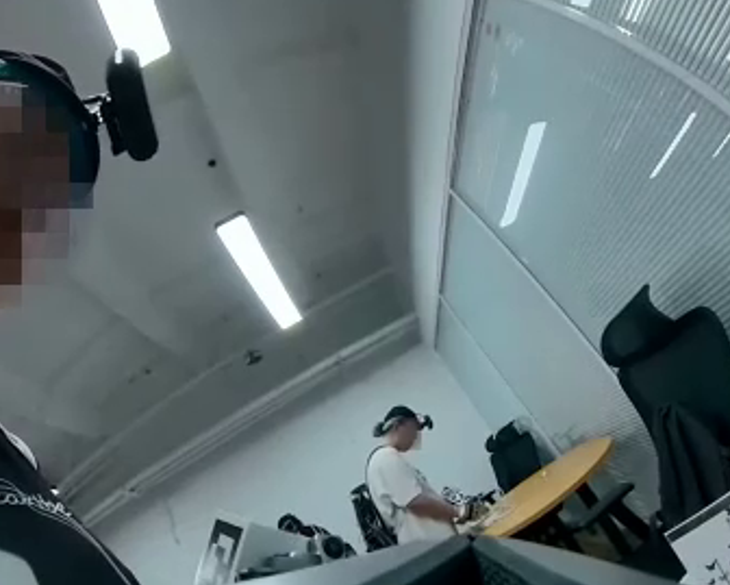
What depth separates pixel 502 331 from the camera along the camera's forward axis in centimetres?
206.7

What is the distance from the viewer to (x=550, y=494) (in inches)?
39.94

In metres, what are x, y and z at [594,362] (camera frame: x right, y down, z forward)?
(1.077, 0.295, 1.284)

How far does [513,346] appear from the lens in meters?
2.000

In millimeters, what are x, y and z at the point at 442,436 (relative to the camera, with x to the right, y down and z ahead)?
(767, 1521, 3229)

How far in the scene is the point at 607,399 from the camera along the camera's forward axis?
1.261 meters

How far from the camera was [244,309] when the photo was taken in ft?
12.578

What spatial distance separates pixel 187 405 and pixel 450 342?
10.056ft

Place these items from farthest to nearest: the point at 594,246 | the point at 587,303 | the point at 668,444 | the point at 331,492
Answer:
the point at 331,492 > the point at 587,303 > the point at 594,246 > the point at 668,444

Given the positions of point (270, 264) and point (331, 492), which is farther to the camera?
point (331, 492)

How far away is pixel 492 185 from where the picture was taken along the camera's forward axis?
5.228 feet

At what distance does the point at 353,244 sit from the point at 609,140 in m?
2.998

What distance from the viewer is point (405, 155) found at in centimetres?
230.2

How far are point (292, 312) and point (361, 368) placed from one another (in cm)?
135.3

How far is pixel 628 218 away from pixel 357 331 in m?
3.462

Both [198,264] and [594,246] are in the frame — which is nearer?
[594,246]

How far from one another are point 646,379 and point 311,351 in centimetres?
366.7

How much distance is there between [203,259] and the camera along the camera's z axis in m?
3.224

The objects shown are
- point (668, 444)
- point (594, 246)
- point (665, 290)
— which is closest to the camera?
point (668, 444)

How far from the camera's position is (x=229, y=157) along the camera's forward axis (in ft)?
8.625

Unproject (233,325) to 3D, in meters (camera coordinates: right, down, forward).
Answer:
(-1.502, 0.326, 3.897)

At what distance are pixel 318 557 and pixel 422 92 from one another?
2.072 metres

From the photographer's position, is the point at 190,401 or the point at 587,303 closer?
the point at 587,303
